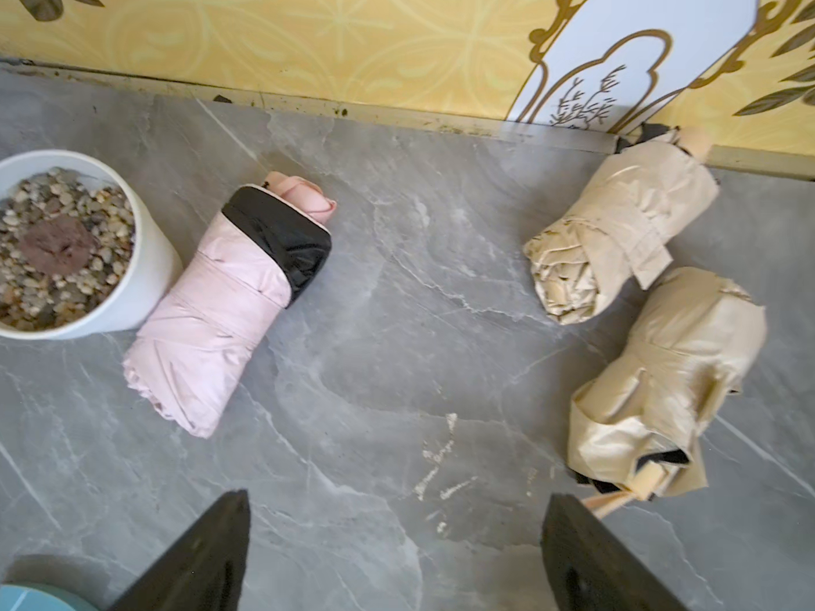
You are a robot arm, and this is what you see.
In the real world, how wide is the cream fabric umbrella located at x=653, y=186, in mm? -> A grasp on the cream fabric umbrella located at x=653, y=186 requires a jaw opening of about 77 millimetres.
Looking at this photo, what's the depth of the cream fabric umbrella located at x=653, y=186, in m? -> The depth of the cream fabric umbrella located at x=653, y=186 is 0.273 metres.
